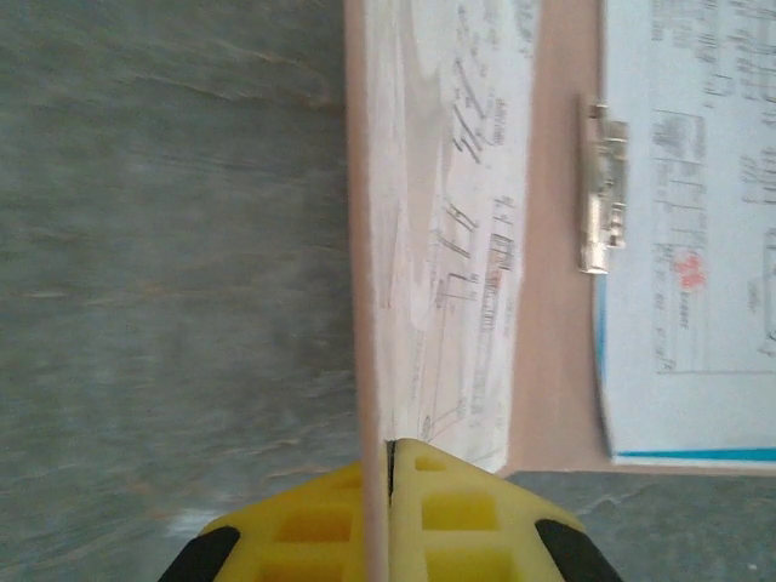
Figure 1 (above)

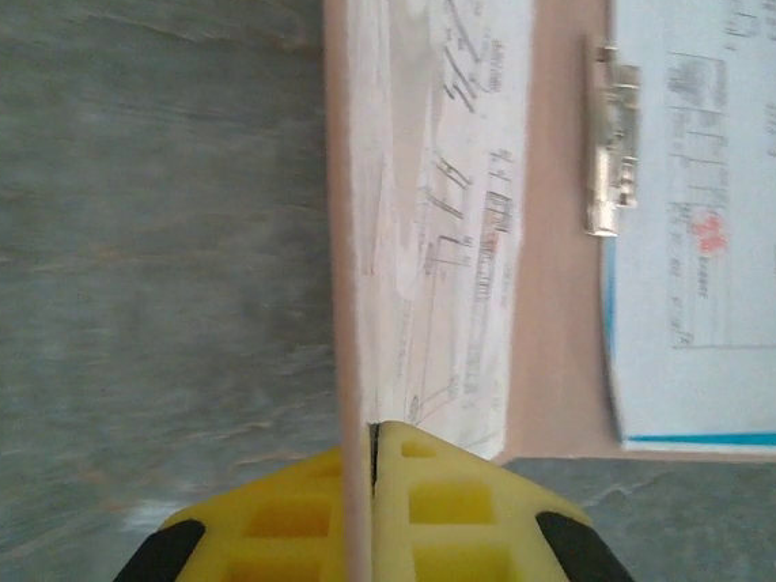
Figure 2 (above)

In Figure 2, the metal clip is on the right.
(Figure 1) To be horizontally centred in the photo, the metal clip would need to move left.
